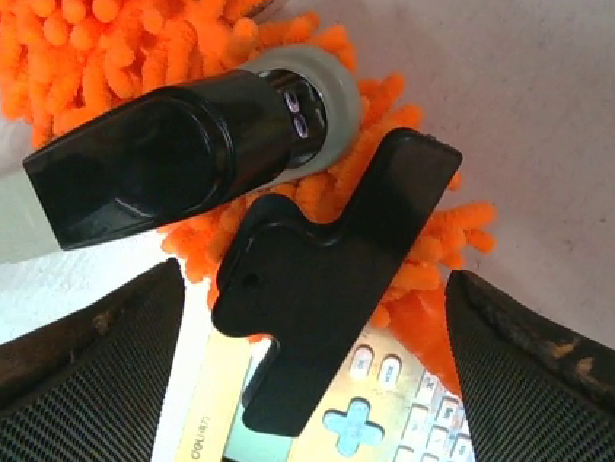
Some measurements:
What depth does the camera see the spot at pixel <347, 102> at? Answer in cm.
Around 15.6 centimeters.
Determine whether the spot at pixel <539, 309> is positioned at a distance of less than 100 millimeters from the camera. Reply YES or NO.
NO.
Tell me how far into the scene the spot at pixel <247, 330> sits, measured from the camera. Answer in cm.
Around 15.6 centimeters.
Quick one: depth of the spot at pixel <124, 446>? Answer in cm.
Around 11.4 centimeters.
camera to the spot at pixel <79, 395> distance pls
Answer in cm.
Around 9.5 centimeters.
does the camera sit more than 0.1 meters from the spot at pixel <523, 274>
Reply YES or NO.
YES.
